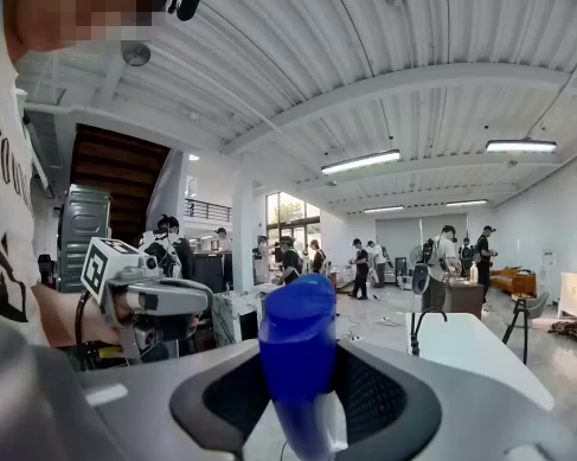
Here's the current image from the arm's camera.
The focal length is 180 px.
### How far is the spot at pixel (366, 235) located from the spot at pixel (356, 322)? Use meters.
Close to 2.97 m.

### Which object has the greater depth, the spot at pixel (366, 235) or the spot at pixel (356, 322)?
Looks like the spot at pixel (366, 235).

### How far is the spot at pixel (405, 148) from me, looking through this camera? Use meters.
2.49 m, roughly.

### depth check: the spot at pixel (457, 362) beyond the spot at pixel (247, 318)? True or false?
False.

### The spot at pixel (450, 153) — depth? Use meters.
About 2.32 m from the camera.

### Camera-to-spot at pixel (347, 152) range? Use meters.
It's roughly 2.81 m from the lens.

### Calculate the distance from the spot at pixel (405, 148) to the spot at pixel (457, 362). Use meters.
The distance is about 2.98 m.

